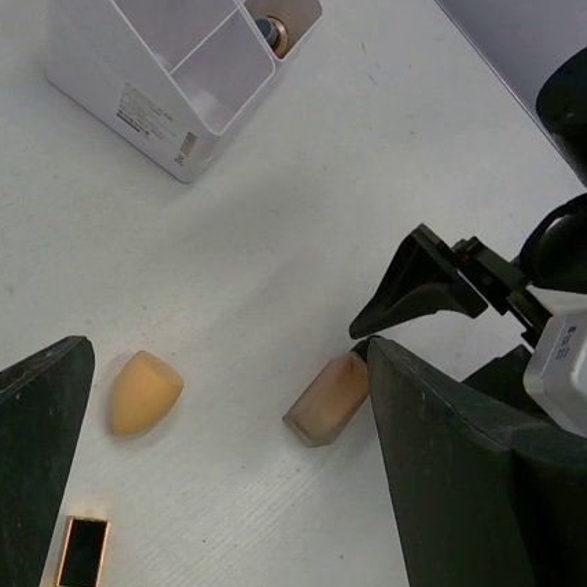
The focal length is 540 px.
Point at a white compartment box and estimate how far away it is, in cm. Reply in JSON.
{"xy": [151, 84], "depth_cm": 36.1}
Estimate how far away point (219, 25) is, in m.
0.384
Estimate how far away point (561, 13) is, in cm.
63.2
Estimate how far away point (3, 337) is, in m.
0.342
